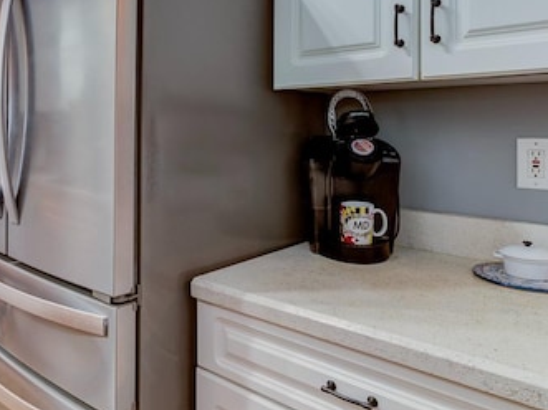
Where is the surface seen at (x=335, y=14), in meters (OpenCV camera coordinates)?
(0.15, -0.49, 1.30)

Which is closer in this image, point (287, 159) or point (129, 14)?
point (129, 14)

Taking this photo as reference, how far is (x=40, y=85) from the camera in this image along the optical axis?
113cm

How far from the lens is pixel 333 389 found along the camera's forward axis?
103cm

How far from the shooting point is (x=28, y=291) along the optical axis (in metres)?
1.21

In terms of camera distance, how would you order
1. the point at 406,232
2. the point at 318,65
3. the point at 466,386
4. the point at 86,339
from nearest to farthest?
1. the point at 466,386
2. the point at 86,339
3. the point at 318,65
4. the point at 406,232

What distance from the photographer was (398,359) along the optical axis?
0.95m

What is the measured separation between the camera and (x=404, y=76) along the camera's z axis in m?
1.24

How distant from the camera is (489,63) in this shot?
3.79 feet

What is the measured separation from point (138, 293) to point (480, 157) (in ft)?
3.31

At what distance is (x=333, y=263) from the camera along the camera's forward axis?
1.43 meters

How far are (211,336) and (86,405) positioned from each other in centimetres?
32

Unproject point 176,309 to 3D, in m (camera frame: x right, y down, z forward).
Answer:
(-0.23, 0.24, 1.19)

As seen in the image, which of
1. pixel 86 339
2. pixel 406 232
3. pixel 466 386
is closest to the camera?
pixel 466 386

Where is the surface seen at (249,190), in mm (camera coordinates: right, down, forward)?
(-73, -40, 1380)

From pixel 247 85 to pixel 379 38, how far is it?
1.14ft

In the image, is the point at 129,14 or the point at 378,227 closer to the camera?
the point at 129,14

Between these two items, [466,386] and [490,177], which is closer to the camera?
[466,386]

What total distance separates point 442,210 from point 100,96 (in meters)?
1.05

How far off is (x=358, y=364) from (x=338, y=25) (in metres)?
0.80

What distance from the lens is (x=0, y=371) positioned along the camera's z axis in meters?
1.32

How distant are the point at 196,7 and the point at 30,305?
2.72 ft

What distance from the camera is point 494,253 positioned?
1501 millimetres
